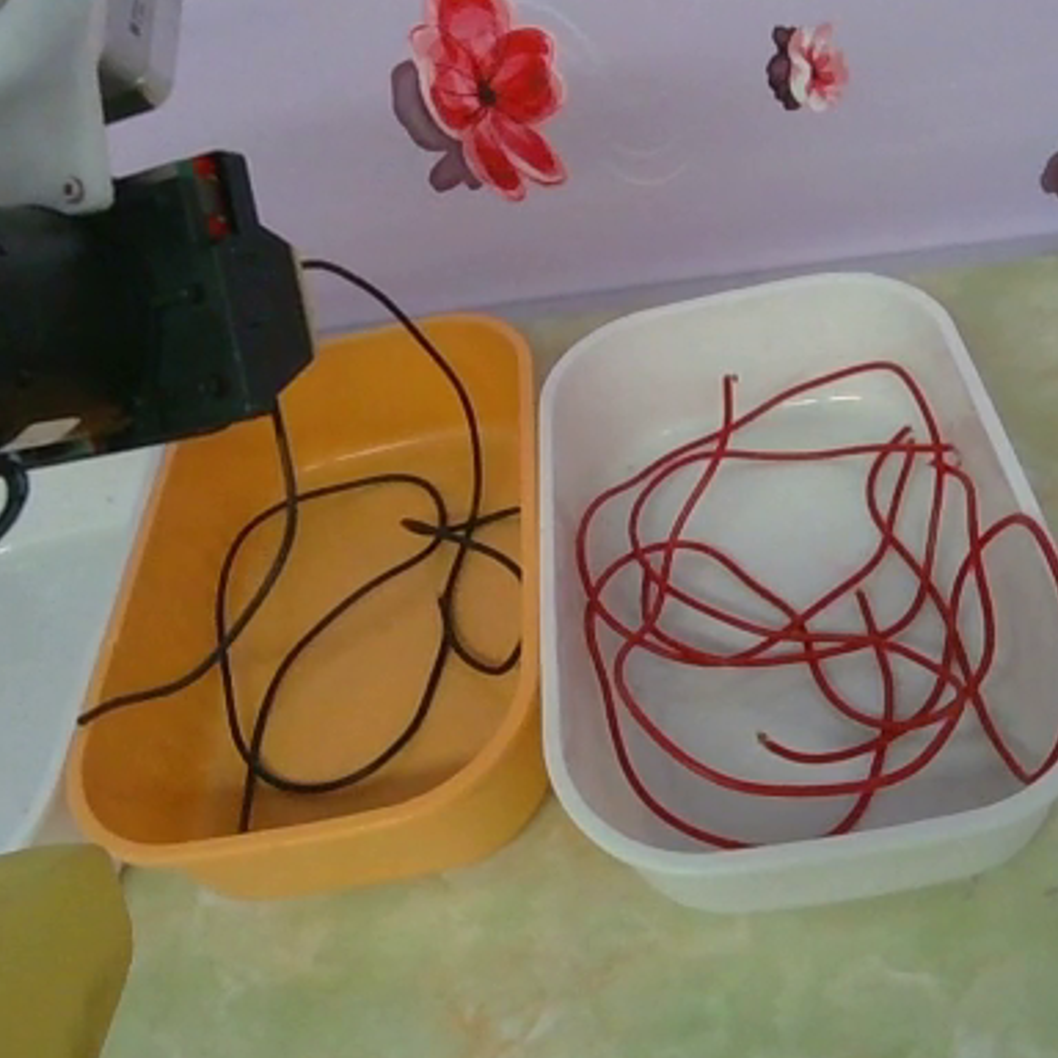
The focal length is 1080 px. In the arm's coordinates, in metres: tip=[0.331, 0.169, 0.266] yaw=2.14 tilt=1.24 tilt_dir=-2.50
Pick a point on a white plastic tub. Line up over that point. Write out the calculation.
White plastic tub: pixel (637, 389)
Going straight down, the gripper lands: below the image
Offset right in the image ≈ -0.049 m
Offset up in the image ≈ 0.316 m
Image right, in the arm's axes = (cos(yaw), sin(yaw)) = (cos(2.14), sin(2.14)) = (-0.539, 0.842)
Image up, in the arm's axes = (-sin(yaw), cos(yaw)) = (-0.842, -0.539)
Move = offset right * image right + offset up * image up = -0.049 * (-0.539, 0.842) + 0.316 * (-0.842, -0.539) = (-0.240, -0.212) m
Goal = tip + move = (0.331, 0.169) + (-0.240, -0.212) = (0.091, -0.043) m
Distance to move = sqrt((-0.240)^2 + (-0.212)^2) = 0.320 m
Lined up before the move (within 0.02 m)? 0.320 >= 0.02, so no
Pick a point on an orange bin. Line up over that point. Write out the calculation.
Orange bin: pixel (152, 775)
Going straight down, the gripper lands: below the image
Offset right in the image ≈ -0.230 m
Offset up in the image ≈ 0.159 m
Image right, in the arm's axes = (cos(yaw), sin(yaw)) = (cos(2.14), sin(2.14)) = (-0.539, 0.842)
Image up, in the arm's axes = (-sin(yaw), cos(yaw)) = (-0.842, -0.539)
Move = offset right * image right + offset up * image up = -0.230 * (-0.539, 0.842) + 0.159 * (-0.842, -0.539) = (-0.010, -0.279) m
Goal = tip + move = (0.331, 0.169) + (-0.010, -0.279) = (0.321, -0.110) m
Distance to move = sqrt((-0.010)^2 + (-0.279)^2) = 0.279 m
Lined up before the move (within 0.02 m)? 0.279 >= 0.02, so no
